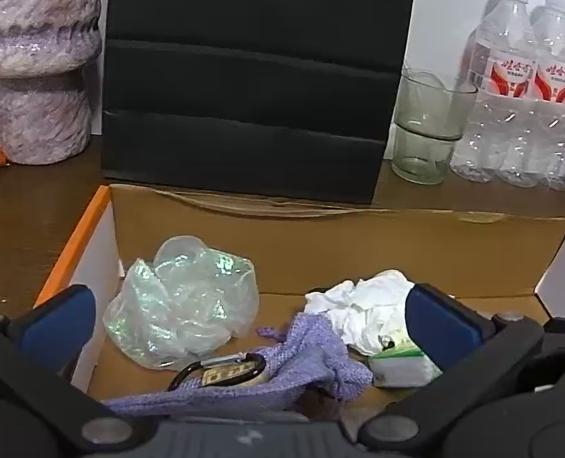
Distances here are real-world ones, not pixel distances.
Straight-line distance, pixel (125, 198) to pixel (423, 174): 33.3 centimeters.
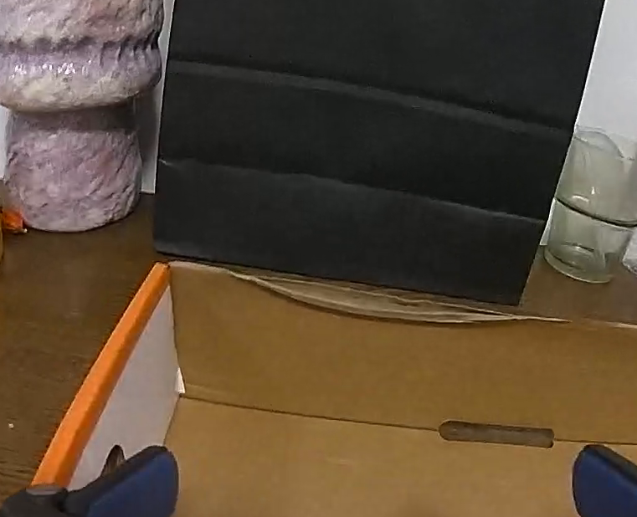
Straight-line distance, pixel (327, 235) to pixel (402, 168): 6.5 centimeters.
